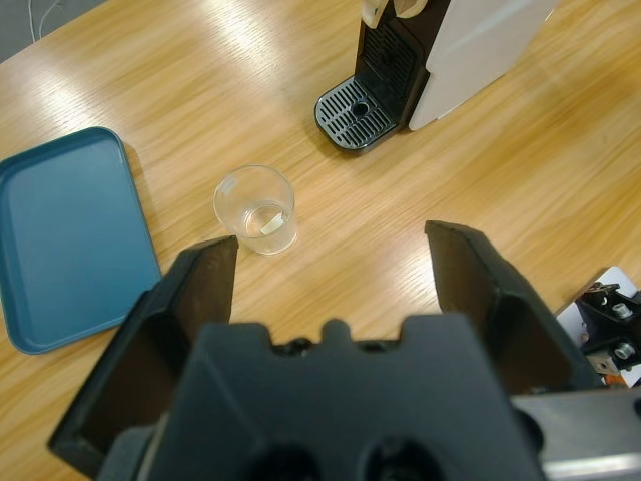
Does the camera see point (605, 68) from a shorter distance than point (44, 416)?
No
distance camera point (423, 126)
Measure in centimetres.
37.7 centimeters
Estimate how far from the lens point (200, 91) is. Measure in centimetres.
37.7 centimeters
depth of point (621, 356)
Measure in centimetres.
29.2 centimeters
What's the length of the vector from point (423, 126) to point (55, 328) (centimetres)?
48.5 centimeters
